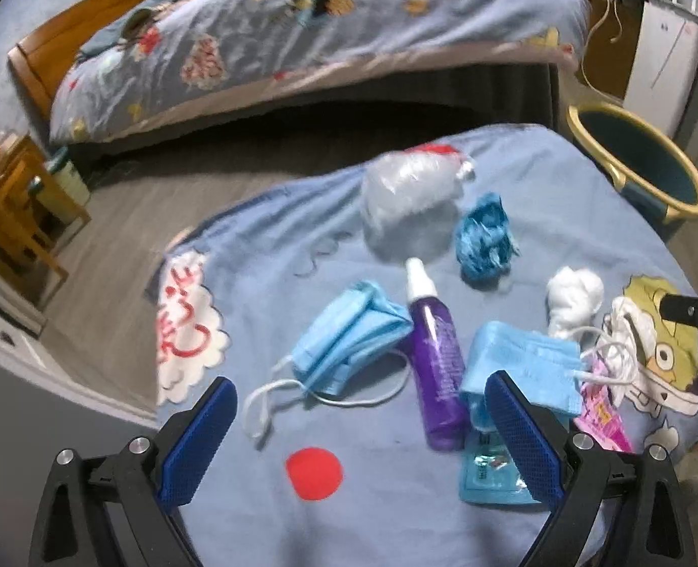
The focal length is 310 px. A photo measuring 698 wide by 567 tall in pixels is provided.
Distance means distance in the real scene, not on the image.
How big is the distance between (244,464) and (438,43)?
1.928ft

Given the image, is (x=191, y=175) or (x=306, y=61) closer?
(x=306, y=61)

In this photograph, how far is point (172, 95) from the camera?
64.8cm

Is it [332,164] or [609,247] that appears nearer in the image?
[609,247]

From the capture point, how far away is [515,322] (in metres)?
0.208

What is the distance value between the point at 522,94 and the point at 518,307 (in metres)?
0.481

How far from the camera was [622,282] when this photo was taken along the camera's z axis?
20.0cm

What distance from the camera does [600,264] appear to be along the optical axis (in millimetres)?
213

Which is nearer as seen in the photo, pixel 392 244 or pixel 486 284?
pixel 486 284

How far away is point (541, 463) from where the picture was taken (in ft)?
0.197

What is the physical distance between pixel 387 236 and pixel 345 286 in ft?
0.192

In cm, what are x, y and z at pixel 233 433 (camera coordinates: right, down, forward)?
(-8.2, 10.4, 18.9)

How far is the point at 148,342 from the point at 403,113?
86.4cm

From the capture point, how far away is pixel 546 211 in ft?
0.832

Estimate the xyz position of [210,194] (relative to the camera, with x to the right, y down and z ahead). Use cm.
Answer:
(-36.8, -23.5, 74.0)

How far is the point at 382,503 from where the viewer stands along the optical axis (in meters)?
0.154

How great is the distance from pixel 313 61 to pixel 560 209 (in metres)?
0.530

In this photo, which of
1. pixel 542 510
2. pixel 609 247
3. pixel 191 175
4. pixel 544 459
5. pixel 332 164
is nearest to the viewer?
pixel 544 459

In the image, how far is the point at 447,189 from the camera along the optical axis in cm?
24.1

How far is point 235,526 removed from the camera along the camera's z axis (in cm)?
15.0

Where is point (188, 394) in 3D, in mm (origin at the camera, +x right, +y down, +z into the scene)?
(-127, 85, 209)

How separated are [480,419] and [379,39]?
588 mm

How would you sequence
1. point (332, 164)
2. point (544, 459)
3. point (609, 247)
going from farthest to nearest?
1. point (332, 164)
2. point (609, 247)
3. point (544, 459)
